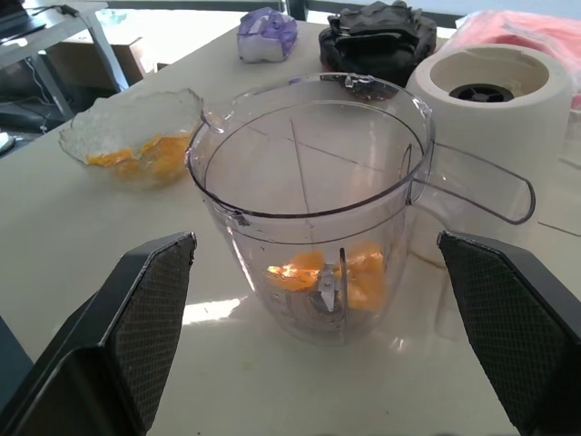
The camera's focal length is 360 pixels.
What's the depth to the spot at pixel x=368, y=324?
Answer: approx. 29.6 cm
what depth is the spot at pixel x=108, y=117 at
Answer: approx. 49.8 cm
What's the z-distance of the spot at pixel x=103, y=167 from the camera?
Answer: approx. 42.7 cm
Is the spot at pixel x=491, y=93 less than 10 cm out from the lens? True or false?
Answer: false
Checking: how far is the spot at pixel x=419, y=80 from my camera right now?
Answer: approx. 26.5 cm
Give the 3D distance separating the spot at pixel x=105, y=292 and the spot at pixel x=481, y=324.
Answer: approx. 7.9 cm
